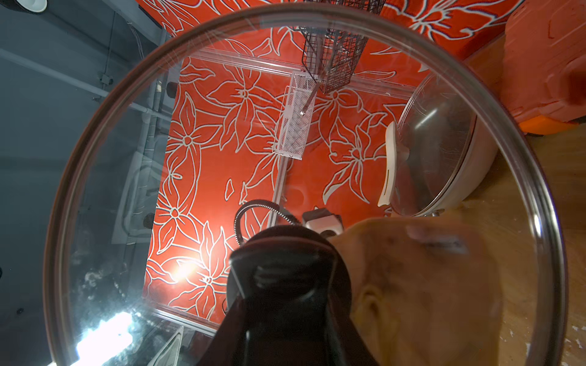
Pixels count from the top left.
Between the spot at (390, 150) and the spot at (195, 30), the object deeper in the scene is the spot at (390, 150).
Measured in 3D, the distance from the spot at (195, 30) to the spot at (171, 185) is thirty-four inches.
In this image, the depth of the spot at (171, 185) is roughly thirty-five inches.
By my estimate, the spot at (394, 108) is thirty inches from the camera.
From the viewpoint of this photo, the spot at (255, 172) is thirty-three inches away.
Looking through the camera, the spot at (234, 98) is about thirty-four inches away.
